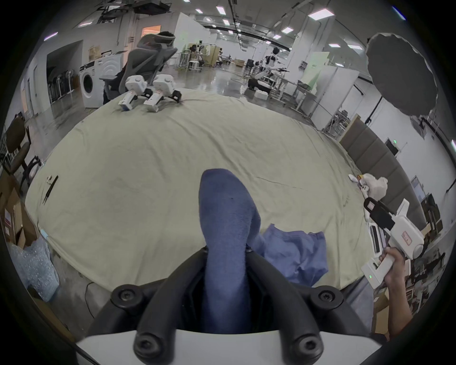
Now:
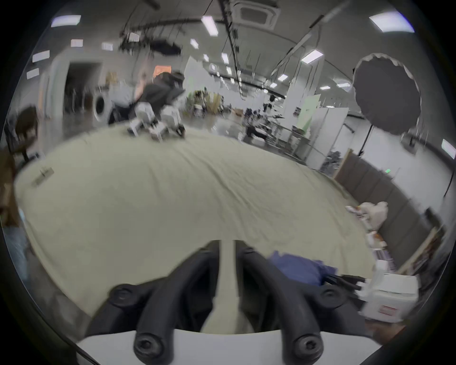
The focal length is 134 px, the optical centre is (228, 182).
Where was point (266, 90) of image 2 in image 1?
[268, 42]
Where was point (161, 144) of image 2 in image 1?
[158, 115]
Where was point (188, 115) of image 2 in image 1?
[183, 70]
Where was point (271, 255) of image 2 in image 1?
[268, 229]
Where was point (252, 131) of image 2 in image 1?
[255, 84]
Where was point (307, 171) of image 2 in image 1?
[311, 134]
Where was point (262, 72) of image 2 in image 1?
[264, 23]
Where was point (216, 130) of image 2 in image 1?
[215, 84]
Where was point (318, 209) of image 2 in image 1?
[318, 177]
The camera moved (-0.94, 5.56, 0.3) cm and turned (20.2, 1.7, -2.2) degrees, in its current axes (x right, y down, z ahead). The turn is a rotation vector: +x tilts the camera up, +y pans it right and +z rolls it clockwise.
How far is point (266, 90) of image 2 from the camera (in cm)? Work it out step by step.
Same point in image 1: (268, 42)
Lens distortion: too large to triangulate
Depth ~ 602.6 cm
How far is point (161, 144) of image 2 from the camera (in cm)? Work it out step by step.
Same point in image 1: (158, 115)
Lens distortion: too large to triangulate
Depth ~ 55.8 cm
